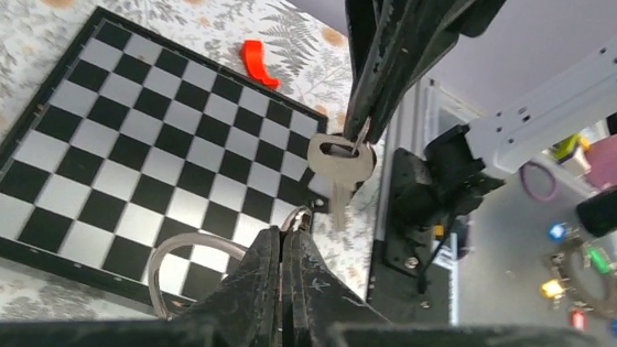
(1) how far from the small silvery key are the gripper tips right now
Use metres. Tell me briefly.
Solution: 0.037 m in a straight line.
